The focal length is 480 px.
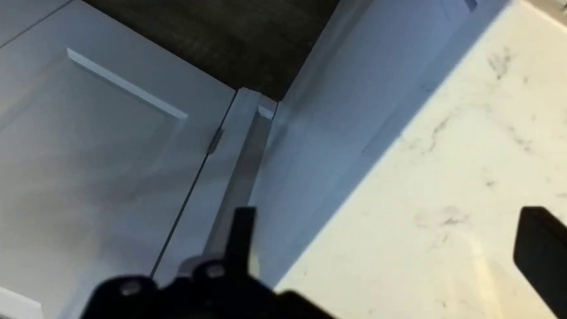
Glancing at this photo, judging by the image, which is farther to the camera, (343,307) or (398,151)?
(343,307)

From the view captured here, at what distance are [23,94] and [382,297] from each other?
0.81 meters

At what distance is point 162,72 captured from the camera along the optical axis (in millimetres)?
1179

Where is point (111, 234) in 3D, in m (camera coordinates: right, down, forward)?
(-0.286, 0.126, 0.804)

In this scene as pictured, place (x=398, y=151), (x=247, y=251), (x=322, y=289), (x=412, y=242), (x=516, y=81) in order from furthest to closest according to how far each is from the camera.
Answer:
(x=322, y=289), (x=412, y=242), (x=398, y=151), (x=516, y=81), (x=247, y=251)

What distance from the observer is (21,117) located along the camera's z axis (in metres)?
0.89

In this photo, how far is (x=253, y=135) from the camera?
117.3 cm

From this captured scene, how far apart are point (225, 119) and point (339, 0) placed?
38.8 centimetres

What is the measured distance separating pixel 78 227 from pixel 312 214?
0.52 m

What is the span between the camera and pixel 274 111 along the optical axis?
127.4 centimetres

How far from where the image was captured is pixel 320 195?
42.4 cm

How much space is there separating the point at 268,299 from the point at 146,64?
1153mm

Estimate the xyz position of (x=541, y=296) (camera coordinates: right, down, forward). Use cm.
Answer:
(7.7, 4.1, 13.8)

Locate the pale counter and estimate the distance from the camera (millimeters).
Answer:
(566, 109), 295 millimeters

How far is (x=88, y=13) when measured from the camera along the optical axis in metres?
1.20

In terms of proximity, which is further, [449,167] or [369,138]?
[369,138]

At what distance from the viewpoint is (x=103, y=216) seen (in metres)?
0.82

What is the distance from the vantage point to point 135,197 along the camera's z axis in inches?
34.89
